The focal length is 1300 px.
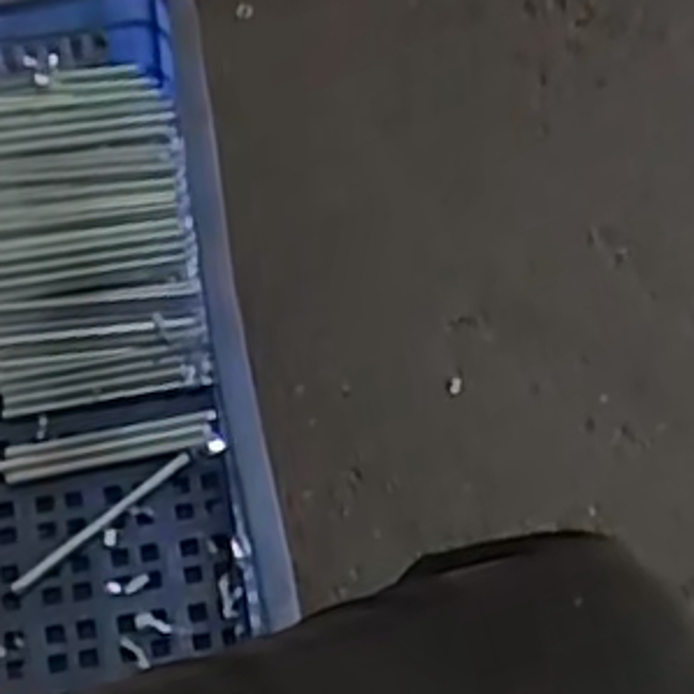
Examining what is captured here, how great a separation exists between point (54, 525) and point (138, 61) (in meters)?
0.35

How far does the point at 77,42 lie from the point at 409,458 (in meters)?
0.42

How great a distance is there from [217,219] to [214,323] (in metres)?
0.07

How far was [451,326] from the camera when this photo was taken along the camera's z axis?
0.99 m

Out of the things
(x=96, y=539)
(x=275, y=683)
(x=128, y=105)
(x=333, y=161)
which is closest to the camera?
(x=275, y=683)

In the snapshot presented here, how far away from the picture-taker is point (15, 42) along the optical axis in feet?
3.09

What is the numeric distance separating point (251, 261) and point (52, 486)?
24.0cm

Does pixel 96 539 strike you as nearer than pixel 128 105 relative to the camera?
Yes

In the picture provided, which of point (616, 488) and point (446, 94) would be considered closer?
point (616, 488)

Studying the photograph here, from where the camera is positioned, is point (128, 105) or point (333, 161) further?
point (333, 161)

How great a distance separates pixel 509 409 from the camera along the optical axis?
0.96 metres

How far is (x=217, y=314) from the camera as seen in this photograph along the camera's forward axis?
0.78 m

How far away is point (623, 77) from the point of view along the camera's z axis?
116.2 cm

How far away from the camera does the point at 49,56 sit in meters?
0.98

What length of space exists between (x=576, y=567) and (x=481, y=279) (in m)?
0.64

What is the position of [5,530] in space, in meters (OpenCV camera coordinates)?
(-0.233, 0.125, 0.870)

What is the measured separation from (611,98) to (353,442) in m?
0.42

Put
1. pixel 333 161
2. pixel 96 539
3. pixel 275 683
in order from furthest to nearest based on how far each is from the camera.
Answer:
pixel 333 161
pixel 96 539
pixel 275 683

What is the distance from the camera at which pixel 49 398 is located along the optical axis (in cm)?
91.6

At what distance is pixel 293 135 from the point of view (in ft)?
3.57

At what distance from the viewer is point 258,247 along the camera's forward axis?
1.02m

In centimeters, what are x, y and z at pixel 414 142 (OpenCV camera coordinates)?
(5.4, -16.6, 109.0)

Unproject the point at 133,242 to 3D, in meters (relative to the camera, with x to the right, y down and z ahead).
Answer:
(-0.151, -0.074, 0.920)
